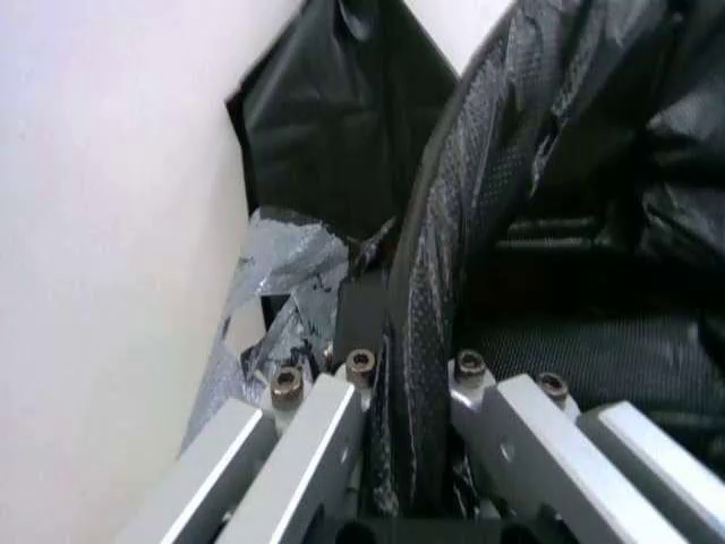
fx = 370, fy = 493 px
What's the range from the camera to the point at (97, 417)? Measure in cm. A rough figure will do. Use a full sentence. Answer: The point at (97, 417) lies at roughly 38 centimetres from the camera.
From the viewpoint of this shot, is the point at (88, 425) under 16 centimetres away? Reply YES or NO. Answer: NO
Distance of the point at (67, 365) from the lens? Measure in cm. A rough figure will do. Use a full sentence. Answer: The photo places the point at (67, 365) at a depth of 35 centimetres.
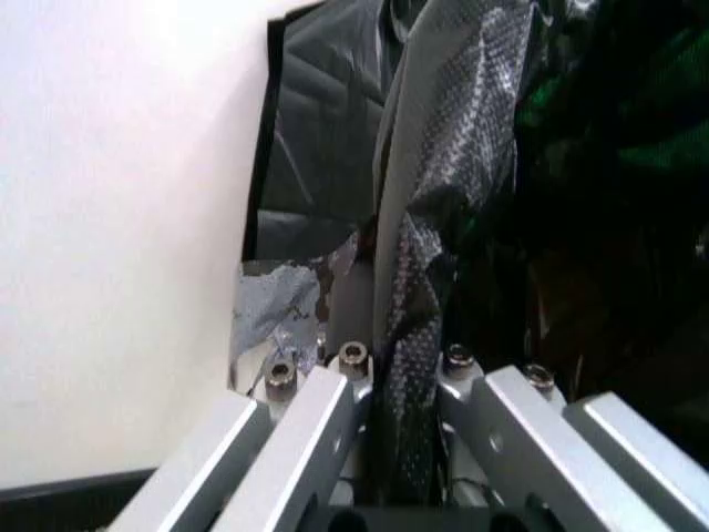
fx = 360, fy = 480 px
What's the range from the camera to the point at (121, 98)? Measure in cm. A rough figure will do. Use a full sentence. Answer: The point at (121, 98) lies at roughly 33 centimetres from the camera.
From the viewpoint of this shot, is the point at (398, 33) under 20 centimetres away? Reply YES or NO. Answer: NO
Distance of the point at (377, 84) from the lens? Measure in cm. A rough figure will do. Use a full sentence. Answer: The photo places the point at (377, 84) at a depth of 44 centimetres.
